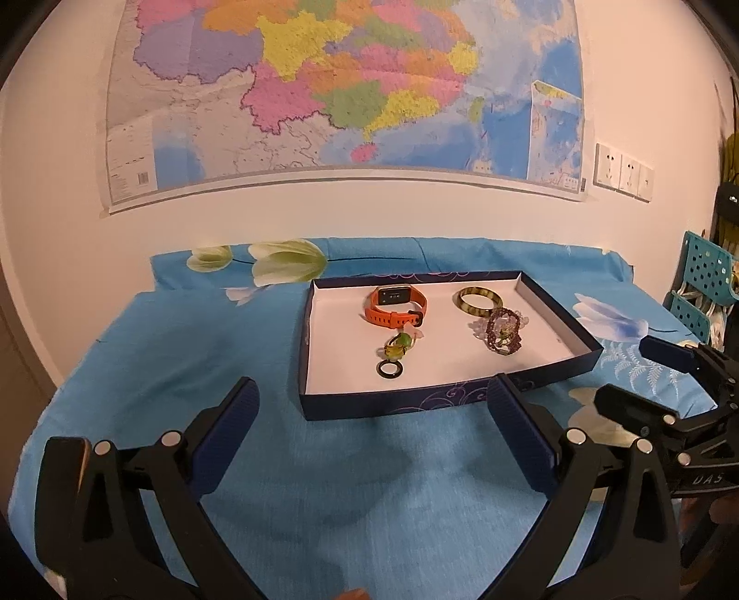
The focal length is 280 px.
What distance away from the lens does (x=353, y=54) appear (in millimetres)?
294

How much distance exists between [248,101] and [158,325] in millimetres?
341

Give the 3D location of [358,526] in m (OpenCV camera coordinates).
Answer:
(-0.008, 0.139, 0.131)

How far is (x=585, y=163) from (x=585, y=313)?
306 millimetres

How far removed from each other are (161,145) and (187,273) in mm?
232

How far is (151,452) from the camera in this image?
0.052 metres

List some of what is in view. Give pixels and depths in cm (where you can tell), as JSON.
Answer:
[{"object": "purple bead bracelet", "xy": [503, 332]}, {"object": "dark blue tray", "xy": [415, 406], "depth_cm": 20.7}, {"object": "teal perforated rack", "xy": [702, 286]}, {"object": "green-yellow bangle", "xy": [479, 299]}, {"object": "black ring", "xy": [390, 368]}, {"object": "orange watch", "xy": [395, 304], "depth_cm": 35.1}]

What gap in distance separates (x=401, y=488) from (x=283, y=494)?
7.7cm

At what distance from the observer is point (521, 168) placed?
1.302 feet

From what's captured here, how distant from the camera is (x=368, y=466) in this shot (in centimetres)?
17.0

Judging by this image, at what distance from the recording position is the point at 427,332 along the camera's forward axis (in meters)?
0.302

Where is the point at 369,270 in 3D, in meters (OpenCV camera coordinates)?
(-0.004, -0.042, 0.438)

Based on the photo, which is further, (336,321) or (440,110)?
(440,110)

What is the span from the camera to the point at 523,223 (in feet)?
1.462

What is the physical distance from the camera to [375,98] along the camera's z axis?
1.097ft

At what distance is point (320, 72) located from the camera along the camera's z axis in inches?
12.10

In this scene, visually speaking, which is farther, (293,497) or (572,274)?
(572,274)

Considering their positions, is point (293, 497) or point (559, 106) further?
point (559, 106)
